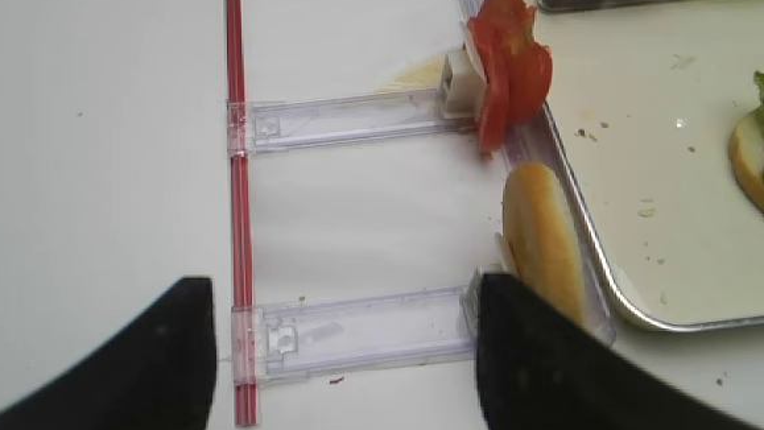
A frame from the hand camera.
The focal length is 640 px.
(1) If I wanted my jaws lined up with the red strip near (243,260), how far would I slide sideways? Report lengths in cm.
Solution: left 5 cm
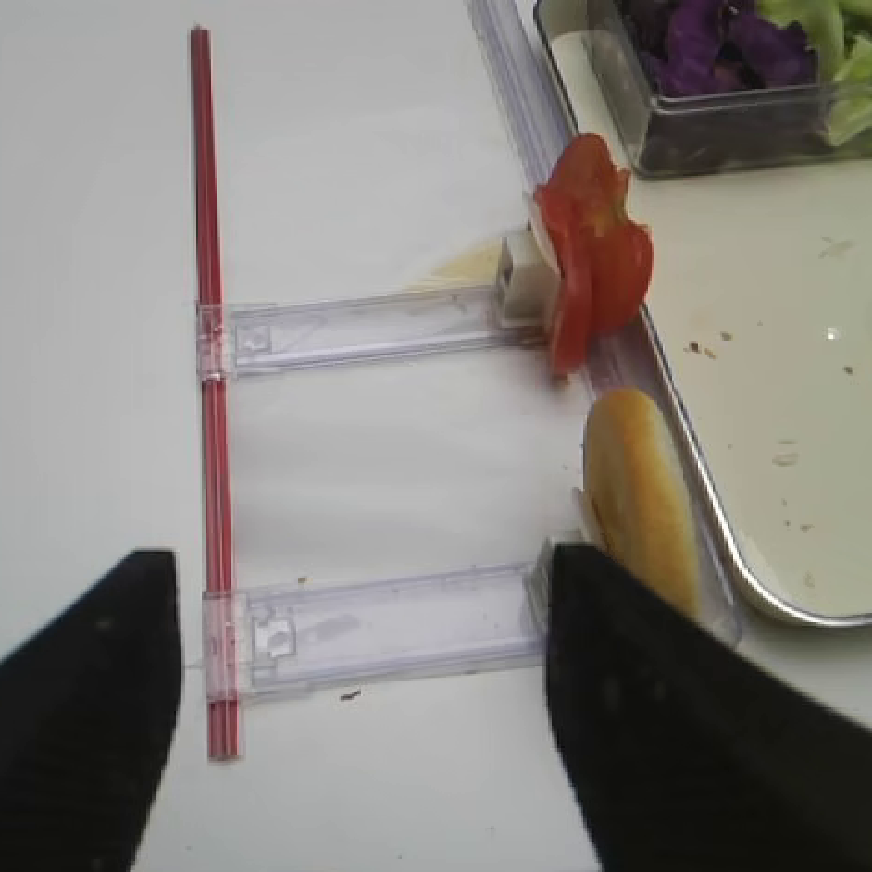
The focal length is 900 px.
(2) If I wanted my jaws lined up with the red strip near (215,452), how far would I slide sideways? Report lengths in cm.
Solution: left 6 cm
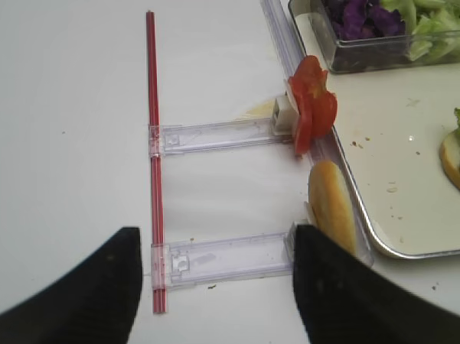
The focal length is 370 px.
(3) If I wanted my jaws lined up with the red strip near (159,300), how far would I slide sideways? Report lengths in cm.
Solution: left 5 cm
